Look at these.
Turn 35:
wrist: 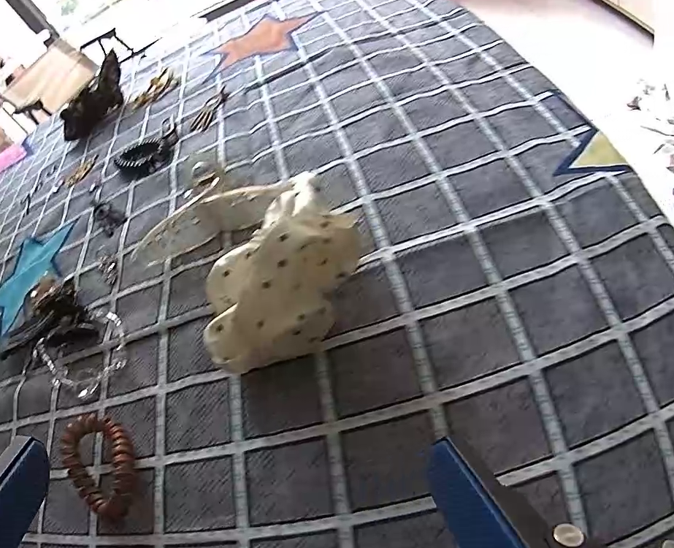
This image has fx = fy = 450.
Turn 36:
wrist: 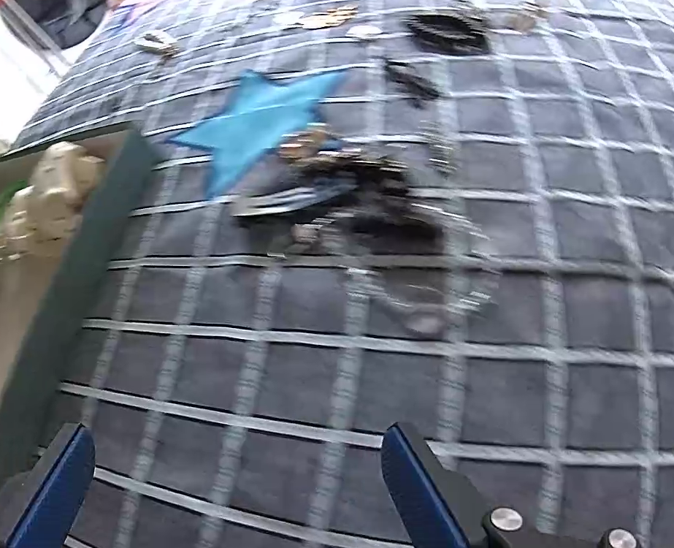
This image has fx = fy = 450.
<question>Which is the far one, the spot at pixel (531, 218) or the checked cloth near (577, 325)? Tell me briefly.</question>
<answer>The spot at pixel (531, 218).</answer>
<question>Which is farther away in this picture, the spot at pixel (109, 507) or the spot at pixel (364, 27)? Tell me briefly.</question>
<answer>the spot at pixel (364, 27)</answer>
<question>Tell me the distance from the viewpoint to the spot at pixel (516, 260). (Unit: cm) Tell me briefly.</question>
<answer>Roughly 18.6 cm from the viewpoint.</answer>
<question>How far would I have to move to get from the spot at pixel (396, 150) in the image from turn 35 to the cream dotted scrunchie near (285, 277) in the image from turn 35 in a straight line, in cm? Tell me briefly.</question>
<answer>Roughly 13.7 cm.</answer>
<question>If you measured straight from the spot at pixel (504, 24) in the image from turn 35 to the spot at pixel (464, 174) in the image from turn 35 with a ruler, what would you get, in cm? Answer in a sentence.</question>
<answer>I'd say 149.8 cm.</answer>
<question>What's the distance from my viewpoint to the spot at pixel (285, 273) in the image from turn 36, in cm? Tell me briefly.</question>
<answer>Roughly 20.9 cm.</answer>
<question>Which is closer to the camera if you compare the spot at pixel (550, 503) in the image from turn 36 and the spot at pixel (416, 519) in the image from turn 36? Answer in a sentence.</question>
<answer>The closer one is the spot at pixel (416, 519) in the image from turn 36.</answer>
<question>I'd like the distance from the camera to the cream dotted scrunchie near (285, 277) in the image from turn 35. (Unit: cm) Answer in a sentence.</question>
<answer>It's roughly 16.2 cm from the lens.</answer>
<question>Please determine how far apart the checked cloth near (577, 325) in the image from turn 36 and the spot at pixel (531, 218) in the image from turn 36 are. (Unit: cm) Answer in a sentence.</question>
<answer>The distance is about 5.4 cm.</answer>
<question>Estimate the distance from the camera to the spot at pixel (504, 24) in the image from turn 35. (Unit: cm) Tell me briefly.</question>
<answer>Somewhere near 135.0 cm.</answer>
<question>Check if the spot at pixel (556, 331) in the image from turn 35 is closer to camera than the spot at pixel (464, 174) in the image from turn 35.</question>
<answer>yes</answer>
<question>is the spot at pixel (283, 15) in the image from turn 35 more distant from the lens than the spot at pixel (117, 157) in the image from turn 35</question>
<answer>yes</answer>
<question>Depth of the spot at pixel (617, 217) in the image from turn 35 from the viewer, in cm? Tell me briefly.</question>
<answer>Estimated at 18.7 cm.</answer>
